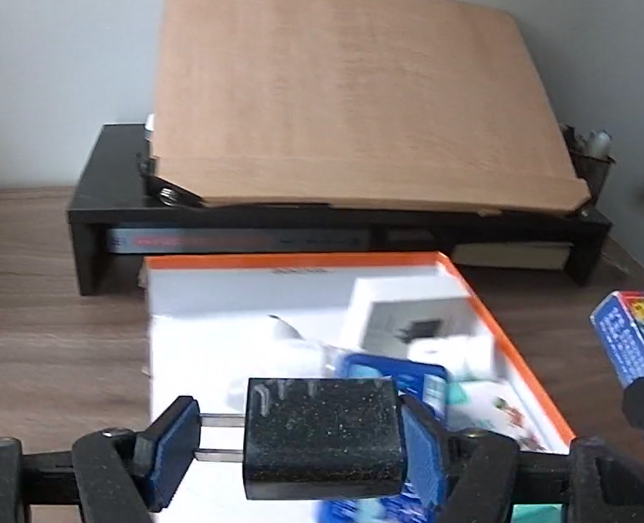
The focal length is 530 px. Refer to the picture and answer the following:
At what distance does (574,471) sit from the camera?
3.31 inches

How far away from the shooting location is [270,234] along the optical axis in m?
0.455

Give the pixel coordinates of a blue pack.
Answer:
(397, 382)

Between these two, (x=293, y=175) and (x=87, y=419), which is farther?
(x=293, y=175)

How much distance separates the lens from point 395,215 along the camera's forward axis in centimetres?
40.7

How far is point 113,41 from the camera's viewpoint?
1.574ft

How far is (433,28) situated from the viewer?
49.8cm

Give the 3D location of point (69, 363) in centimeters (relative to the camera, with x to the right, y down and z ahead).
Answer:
(-17.1, 6.8, 32.2)

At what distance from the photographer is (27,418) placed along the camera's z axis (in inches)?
10.84

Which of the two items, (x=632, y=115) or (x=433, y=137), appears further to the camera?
(x=632, y=115)

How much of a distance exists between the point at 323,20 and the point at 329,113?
0.385ft

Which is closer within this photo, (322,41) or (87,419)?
(87,419)

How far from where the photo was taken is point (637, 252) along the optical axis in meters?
0.828

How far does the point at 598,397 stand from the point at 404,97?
0.303 metres

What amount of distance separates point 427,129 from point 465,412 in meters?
0.252

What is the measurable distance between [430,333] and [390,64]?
10.06 inches

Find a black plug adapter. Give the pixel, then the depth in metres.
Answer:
(322, 437), 0.130 metres

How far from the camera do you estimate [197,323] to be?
371 millimetres

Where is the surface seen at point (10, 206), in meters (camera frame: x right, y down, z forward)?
(-0.328, -0.062, 0.484)
